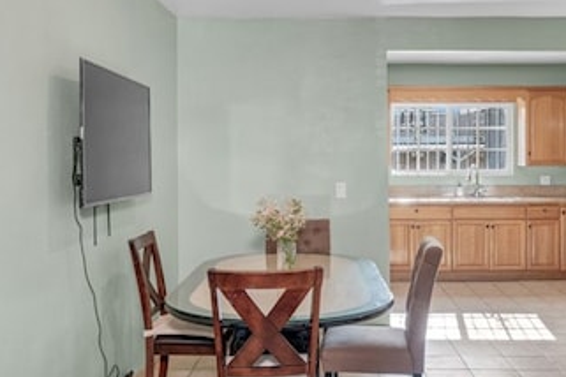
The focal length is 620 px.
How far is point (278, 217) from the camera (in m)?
3.271
